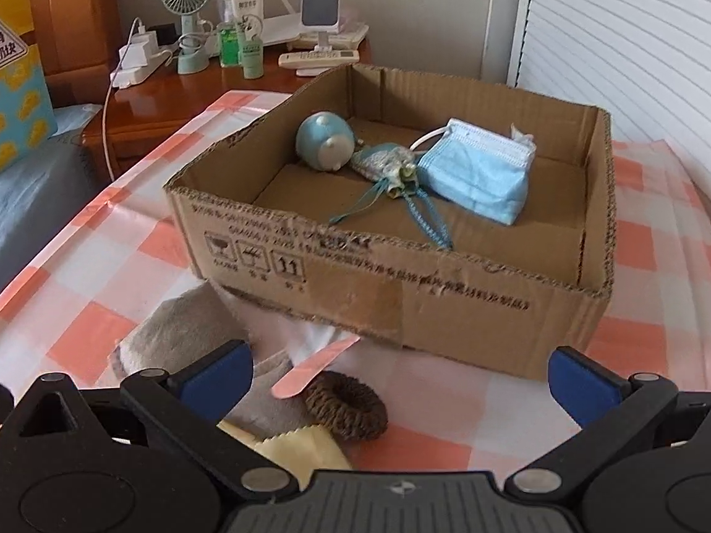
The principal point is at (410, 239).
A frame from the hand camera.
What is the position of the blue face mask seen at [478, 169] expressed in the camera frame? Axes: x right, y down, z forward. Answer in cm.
(5.5, -5.2, 33.1)
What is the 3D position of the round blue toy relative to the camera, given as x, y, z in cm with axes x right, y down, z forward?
(-5.8, -7.7, 34.8)
